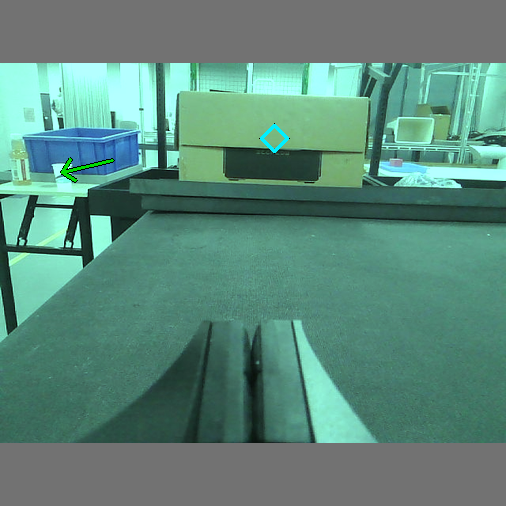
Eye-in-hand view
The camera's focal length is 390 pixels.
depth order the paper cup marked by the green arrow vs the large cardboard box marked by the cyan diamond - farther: the paper cup
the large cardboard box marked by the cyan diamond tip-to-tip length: 0.4 metres
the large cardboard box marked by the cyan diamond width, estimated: 0.2 metres
